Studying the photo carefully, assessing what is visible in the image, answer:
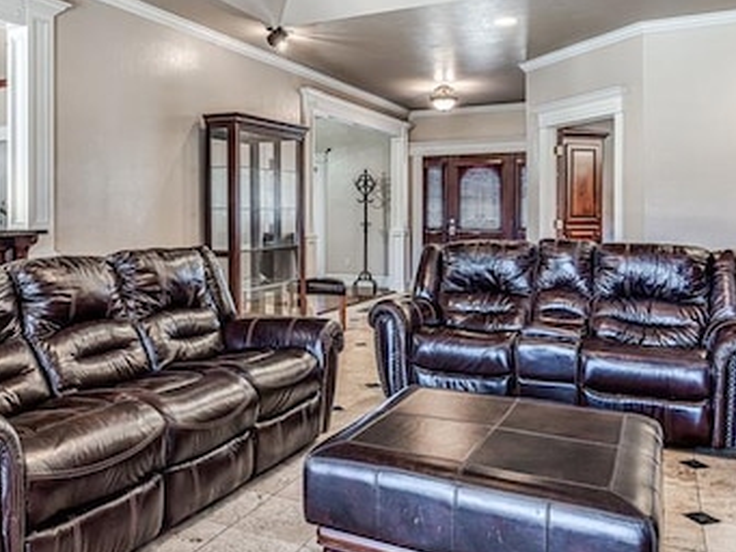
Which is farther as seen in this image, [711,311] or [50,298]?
[711,311]

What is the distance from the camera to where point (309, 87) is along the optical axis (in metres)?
7.00

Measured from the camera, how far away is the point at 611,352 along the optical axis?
12.6 feet

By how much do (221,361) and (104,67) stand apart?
241 centimetres

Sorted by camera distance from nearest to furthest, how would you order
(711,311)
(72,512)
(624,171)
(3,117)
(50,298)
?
(72,512)
(50,298)
(711,311)
(624,171)
(3,117)

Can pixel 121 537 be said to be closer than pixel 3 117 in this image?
Yes

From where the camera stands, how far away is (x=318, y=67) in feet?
22.5

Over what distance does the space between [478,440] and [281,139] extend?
13.6 feet

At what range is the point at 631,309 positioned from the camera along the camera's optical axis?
14.0 ft

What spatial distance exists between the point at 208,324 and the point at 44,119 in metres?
1.70

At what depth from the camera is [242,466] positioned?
9.72 ft

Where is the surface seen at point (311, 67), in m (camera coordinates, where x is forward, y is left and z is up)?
(6.84, 0.57, 2.08)

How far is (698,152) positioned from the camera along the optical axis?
5.59 meters

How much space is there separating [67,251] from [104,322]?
1.45 metres

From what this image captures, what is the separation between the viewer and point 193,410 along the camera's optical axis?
2610 mm

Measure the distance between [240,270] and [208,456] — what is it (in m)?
2.91

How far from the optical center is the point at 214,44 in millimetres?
5500

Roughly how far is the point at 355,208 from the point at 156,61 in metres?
6.24

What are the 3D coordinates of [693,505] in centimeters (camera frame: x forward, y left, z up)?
(309, -132, -93)

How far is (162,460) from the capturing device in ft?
8.10

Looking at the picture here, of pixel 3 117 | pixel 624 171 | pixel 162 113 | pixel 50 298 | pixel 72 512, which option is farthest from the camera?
pixel 3 117

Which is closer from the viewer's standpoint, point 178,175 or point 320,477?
point 320,477

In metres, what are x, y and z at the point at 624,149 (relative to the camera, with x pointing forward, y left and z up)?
(5.91, -2.07, 1.04)
